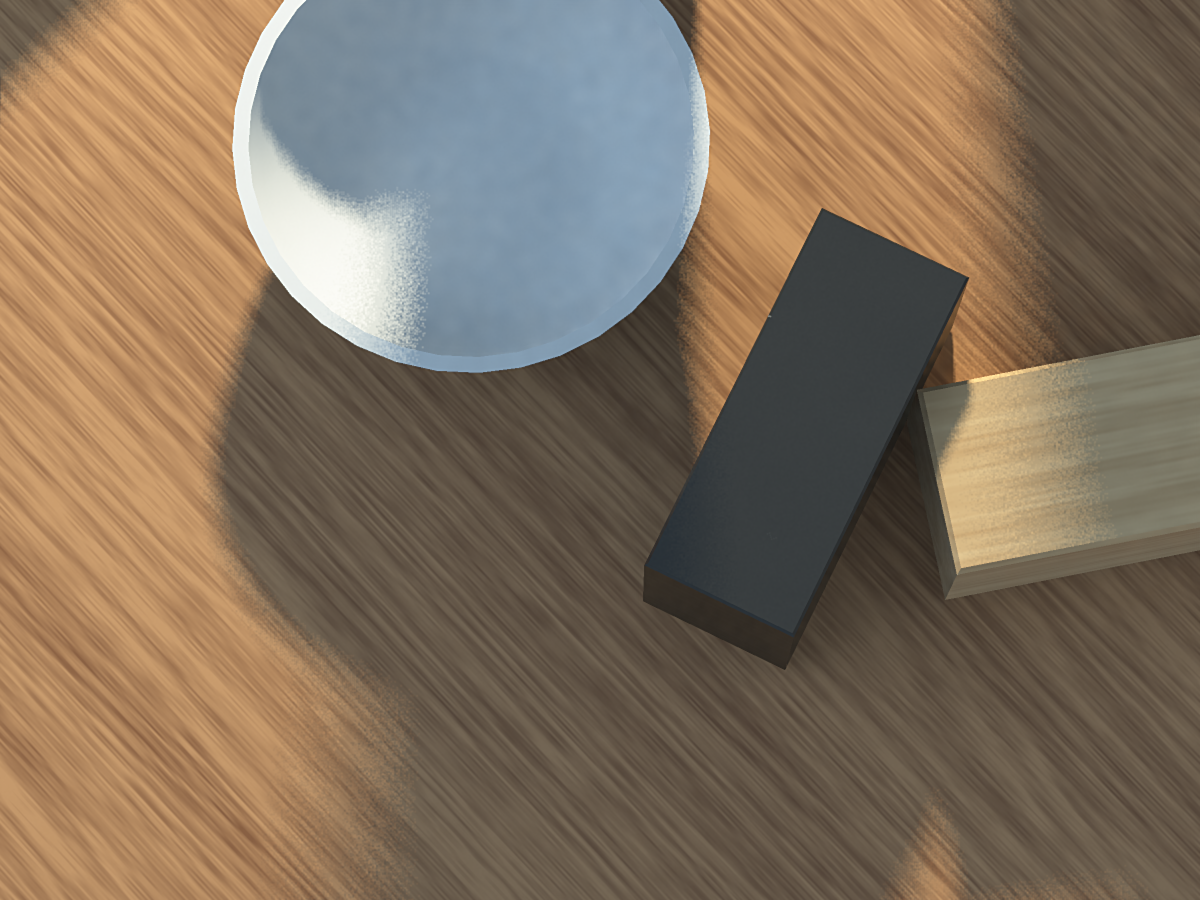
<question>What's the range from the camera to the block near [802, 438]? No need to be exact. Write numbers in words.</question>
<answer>twenty-nine inches</answer>
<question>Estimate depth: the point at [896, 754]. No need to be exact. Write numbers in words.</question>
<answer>thirty-one inches</answer>
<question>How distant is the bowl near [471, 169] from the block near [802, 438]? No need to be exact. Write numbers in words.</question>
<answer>four inches</answer>
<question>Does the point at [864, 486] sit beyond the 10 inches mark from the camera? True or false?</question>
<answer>true</answer>
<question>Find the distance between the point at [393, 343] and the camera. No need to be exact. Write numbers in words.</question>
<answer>thirty inches</answer>
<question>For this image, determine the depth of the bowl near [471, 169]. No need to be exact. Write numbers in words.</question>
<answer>thirty-one inches</answer>
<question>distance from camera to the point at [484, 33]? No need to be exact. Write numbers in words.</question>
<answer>thirty-one inches</answer>
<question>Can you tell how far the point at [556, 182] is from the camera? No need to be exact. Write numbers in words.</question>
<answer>thirty-one inches</answer>
